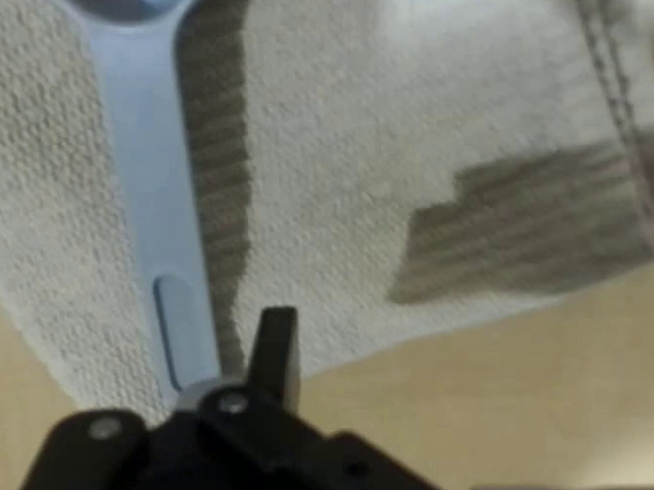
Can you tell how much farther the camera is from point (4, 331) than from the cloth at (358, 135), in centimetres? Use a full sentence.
In this image, point (4, 331) is behind the cloth at (358, 135) by roughly 3.9cm.
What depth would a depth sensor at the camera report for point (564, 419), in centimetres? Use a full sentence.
In camera coordinates, point (564, 419) has a depth of 22.9cm.
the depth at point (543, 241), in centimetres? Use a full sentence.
The camera is separated from point (543, 241) by 20.4cm.
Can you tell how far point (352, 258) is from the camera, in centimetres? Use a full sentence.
Point (352, 258) lies at roughly 20.1cm from the camera.
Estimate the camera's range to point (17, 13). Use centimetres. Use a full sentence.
The distance between the lens and point (17, 13) is 17.9cm.
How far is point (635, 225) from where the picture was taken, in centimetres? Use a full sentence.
The picture puts point (635, 225) at a depth of 20.2cm.
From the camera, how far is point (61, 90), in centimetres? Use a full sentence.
The camera is separated from point (61, 90) by 18.5cm.
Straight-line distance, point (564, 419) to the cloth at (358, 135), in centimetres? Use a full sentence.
The straight-line distance between point (564, 419) and the cloth at (358, 135) is 11.8cm.
